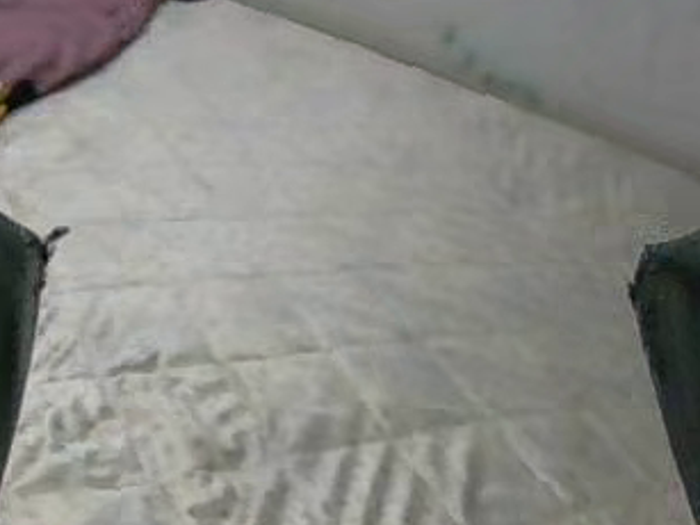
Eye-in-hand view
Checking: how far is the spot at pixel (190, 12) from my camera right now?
129.3 centimeters
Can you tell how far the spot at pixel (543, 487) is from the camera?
71.0 centimeters
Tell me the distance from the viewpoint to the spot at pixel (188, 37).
121.1 centimeters
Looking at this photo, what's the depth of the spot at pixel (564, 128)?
135.8 centimeters
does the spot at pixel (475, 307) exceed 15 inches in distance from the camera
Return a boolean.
true
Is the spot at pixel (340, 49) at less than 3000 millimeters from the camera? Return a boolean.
true
